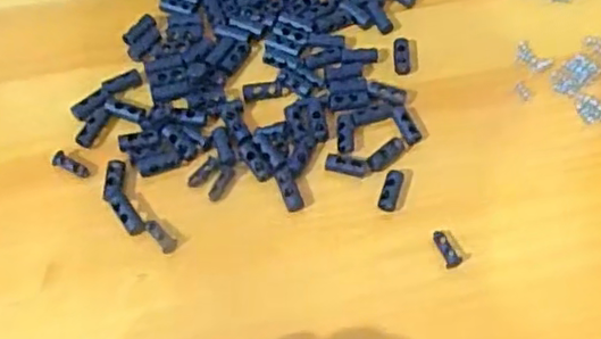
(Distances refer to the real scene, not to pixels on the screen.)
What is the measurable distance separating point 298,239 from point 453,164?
81mm

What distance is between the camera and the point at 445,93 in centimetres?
33.7

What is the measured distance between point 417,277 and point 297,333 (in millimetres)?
56

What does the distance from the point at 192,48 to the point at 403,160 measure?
0.115 m

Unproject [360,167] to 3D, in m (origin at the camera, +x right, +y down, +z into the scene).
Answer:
(0.027, -0.001, 0.311)

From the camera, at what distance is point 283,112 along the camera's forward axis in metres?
0.324

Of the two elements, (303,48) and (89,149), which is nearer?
(89,149)

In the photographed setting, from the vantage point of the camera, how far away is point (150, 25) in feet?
1.131

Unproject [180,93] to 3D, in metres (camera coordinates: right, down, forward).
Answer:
(-0.056, -0.035, 0.325)

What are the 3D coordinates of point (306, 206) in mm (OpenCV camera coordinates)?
(2, 16, 303)

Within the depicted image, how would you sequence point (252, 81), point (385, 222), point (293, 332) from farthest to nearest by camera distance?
1. point (252, 81)
2. point (385, 222)
3. point (293, 332)

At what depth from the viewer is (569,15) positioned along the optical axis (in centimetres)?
36.1

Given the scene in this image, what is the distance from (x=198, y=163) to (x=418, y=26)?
13.5 centimetres

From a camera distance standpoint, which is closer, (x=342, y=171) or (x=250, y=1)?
(x=342, y=171)

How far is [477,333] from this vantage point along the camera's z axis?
0.279 m

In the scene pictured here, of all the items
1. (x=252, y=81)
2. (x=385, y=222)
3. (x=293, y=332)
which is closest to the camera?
(x=293, y=332)

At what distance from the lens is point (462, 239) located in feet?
0.979

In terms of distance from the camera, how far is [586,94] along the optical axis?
0.336 metres

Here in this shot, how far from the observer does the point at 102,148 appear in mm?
311

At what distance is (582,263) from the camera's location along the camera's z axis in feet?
0.969

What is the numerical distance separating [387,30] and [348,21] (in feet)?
0.068

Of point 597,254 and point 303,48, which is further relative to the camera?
point 303,48

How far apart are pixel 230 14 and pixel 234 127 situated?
0.067 metres
